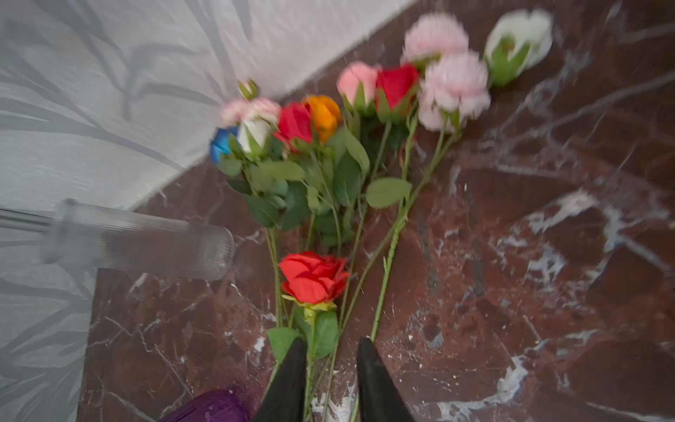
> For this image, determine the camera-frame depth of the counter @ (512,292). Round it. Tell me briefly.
9 inches or so.
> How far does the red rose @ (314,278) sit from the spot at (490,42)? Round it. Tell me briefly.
My estimate is 11 inches.
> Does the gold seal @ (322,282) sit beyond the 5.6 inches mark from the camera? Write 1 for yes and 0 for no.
I don't see the gold seal anywhere in the frame.
